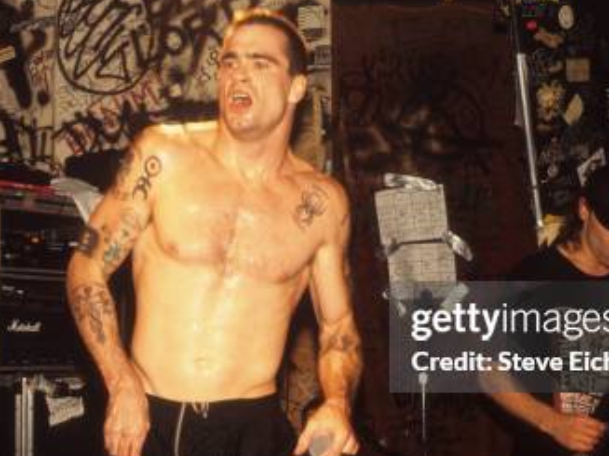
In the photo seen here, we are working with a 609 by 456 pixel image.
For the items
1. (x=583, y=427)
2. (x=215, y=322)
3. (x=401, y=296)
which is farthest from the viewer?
(x=401, y=296)

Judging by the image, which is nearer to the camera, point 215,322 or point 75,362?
point 215,322

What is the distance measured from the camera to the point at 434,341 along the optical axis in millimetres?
6128

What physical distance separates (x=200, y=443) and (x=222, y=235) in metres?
0.76

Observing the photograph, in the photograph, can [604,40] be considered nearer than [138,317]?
No

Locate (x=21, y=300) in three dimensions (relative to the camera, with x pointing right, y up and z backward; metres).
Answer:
(-1.62, -0.42, -5.30)

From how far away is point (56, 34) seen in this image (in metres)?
6.79

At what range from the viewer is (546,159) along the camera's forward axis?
6.16 metres

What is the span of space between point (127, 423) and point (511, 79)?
14.5 feet

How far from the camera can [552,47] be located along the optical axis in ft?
20.4

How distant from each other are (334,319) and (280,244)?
37cm

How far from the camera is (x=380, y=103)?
6519mm

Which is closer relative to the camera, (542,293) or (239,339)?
(239,339)

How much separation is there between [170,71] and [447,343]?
2740mm

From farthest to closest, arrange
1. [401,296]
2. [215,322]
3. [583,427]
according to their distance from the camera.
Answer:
[401,296], [583,427], [215,322]

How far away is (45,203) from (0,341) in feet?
2.90

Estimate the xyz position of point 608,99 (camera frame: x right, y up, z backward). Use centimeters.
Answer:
(200, 85, -613)

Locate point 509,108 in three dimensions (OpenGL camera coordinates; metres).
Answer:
(1.42, 0.83, -6.47)

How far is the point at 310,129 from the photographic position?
6462 mm

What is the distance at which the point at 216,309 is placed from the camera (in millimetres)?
3341

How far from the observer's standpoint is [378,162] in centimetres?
649

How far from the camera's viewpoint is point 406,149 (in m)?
6.50

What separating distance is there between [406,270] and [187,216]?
3.19 meters
